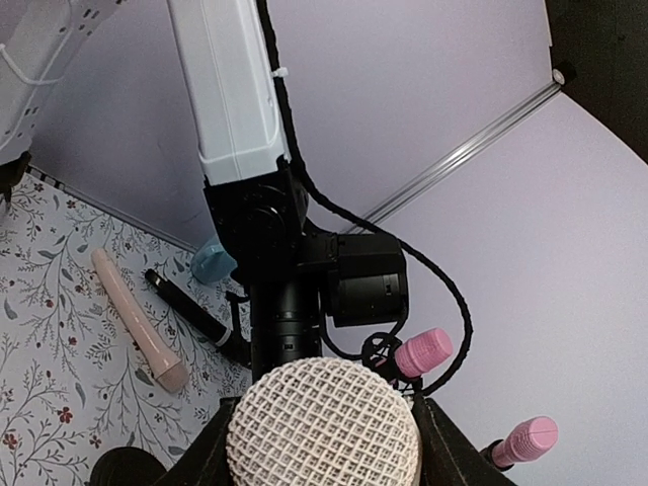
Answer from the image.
depth excess of the point at (314, 93) over the point at (101, 28) ... 0.218 m.
depth excess of the point at (557, 411) over the point at (156, 47) ... 0.086 m.
depth excess of the point at (417, 172) over the point at (399, 389) ... 0.448 m.
distance camera to the point at (593, 90) ... 2.402 m.
spatial distance the point at (156, 47) to the point at (399, 389) ... 0.583 m.
direct distance the point at (593, 90)–the point at (101, 28) ... 3.733 m.
the point at (557, 411) to the point at (314, 93) dist ... 0.757 m.
